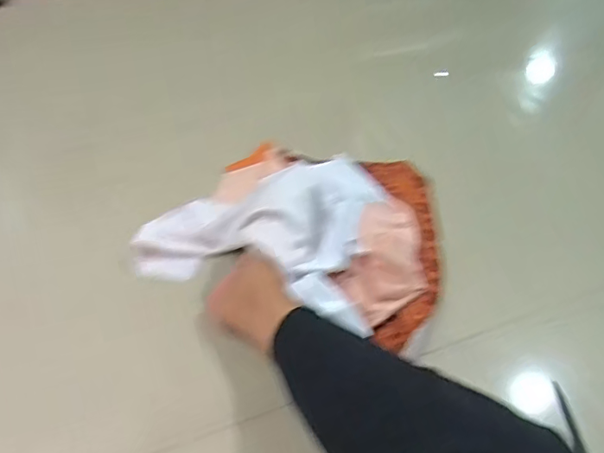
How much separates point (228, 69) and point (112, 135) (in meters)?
0.352

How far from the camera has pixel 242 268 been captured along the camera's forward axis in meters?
0.666

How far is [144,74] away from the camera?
4.562 feet

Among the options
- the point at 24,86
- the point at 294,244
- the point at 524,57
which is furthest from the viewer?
the point at 524,57

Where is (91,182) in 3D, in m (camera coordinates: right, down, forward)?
(-0.561, -0.116, 1.430)

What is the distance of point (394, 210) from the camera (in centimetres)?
83.7

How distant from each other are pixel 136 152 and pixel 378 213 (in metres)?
0.839

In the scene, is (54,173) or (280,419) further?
(54,173)

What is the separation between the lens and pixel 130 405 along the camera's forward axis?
63.4 cm

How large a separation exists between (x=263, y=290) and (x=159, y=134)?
90.0cm

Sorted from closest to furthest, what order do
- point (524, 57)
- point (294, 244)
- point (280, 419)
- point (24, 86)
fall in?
point (280, 419) < point (294, 244) < point (24, 86) < point (524, 57)

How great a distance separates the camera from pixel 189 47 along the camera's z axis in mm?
1407

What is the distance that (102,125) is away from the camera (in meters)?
1.411

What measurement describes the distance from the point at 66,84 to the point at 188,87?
30.5cm

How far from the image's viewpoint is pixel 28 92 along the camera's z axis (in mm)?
1357

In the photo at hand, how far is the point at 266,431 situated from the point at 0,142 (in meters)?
1.143

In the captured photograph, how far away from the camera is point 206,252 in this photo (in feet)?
2.591

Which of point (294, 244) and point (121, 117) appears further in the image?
point (121, 117)

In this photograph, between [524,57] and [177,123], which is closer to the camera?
[177,123]

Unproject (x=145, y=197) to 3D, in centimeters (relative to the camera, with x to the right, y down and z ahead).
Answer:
(-42.2, -7.8, 144.4)

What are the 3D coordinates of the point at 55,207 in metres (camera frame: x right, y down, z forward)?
(-0.652, -0.051, 1.427)

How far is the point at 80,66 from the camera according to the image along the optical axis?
4.525ft

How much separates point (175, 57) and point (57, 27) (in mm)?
292
